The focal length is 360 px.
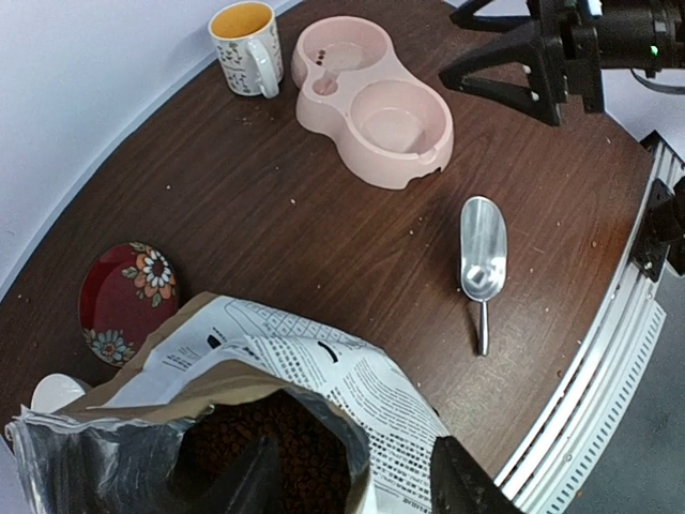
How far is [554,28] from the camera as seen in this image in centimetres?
13.4

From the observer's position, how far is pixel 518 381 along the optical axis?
15.61 inches

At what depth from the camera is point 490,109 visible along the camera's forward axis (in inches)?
19.39

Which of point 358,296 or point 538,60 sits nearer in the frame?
point 538,60

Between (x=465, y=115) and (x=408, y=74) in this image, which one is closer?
(x=408, y=74)

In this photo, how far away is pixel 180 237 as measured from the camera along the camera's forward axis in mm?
426

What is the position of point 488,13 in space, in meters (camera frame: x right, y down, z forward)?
(0.271, -0.505, 0.559)

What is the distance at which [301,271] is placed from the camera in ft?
1.382

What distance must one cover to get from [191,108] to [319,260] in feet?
1.038

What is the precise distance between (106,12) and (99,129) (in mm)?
184

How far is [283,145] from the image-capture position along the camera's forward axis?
18.20 inches

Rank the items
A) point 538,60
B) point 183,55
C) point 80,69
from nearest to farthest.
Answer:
point 538,60 → point 80,69 → point 183,55

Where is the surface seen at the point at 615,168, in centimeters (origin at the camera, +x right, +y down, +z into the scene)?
(44.6, -16.7, 48.2)

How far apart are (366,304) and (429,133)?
0.814 feet

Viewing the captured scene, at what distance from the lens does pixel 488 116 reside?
48.9 cm

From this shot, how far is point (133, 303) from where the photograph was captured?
1.298 ft

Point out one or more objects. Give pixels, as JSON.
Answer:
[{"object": "printed wall", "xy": [353, 477]}]

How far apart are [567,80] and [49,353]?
633mm
